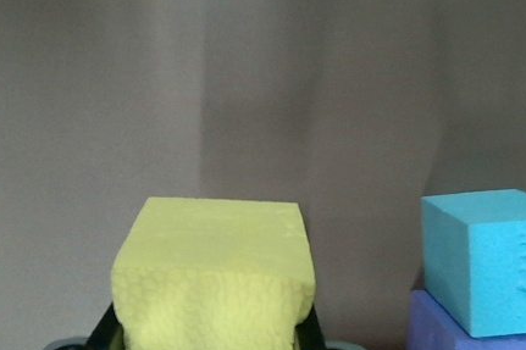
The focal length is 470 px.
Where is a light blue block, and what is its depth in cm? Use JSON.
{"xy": [505, 251], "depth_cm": 22.7}
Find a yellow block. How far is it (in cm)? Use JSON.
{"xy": [212, 276], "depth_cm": 13.1}
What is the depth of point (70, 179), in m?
0.272
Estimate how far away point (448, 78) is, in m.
0.273
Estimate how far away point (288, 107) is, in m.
0.272
